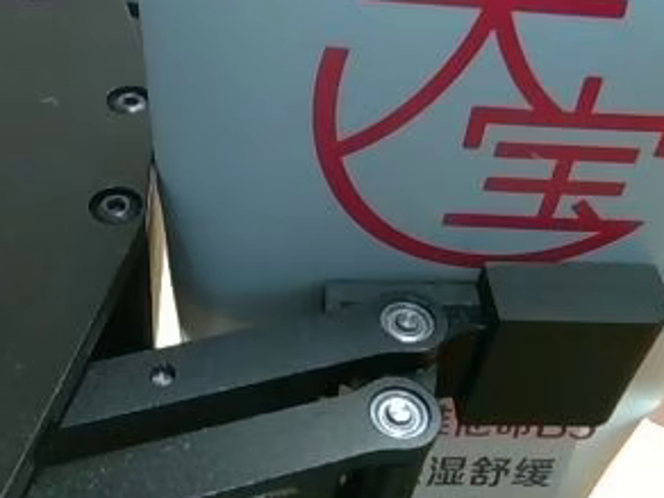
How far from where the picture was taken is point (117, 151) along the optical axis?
93mm

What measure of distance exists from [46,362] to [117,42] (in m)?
0.047

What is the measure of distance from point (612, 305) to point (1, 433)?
0.180 feet

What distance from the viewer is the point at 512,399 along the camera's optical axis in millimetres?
92

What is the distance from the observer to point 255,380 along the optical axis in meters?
0.080

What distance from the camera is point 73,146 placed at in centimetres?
9.4

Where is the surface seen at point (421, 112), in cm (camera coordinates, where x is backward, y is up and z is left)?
(-7.5, 1.1, -0.7)

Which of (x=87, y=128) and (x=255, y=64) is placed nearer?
(x=255, y=64)

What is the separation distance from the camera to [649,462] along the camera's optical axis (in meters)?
0.288

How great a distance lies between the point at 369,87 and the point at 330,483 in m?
0.034

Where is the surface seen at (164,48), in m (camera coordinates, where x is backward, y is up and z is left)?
(-0.078, 0.018, 0.015)

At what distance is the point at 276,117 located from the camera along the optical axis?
7.7 cm

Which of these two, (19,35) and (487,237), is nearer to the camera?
(487,237)

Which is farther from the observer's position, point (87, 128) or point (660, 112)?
point (87, 128)

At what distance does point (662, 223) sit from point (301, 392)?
0.037 m

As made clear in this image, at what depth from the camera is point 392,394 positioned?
0.080 metres

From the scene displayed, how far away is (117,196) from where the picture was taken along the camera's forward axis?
9.0 centimetres

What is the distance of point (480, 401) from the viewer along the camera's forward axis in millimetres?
92

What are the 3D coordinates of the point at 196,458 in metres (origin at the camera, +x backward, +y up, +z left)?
(-0.074, -0.017, 0.011)
